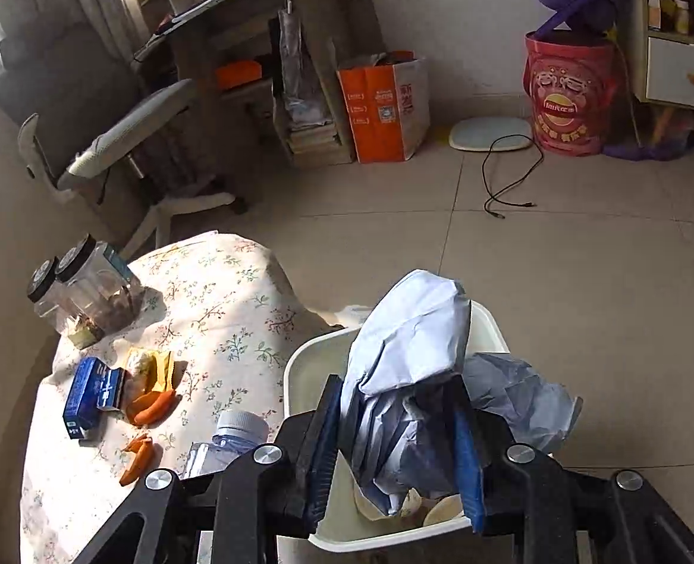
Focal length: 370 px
Q1. Tell me the distance from the viewpoint to point 470,467. I need it in cm. No need to be exact.
A1. 7 cm

Q2. farther from camera: point 638,532 than point 186,231?
A2. no

Q3. Tell me which of point 382,210 and point 231,165 sits nearer to the lens.
A3. point 382,210

Q4. 200 cm — is point 129,240 closer than that to the camera?
A4. yes

Q5. Give the 3D distance separating point 129,240 and point 638,532. I need it in cm. No need to be exact.
A5. 156 cm

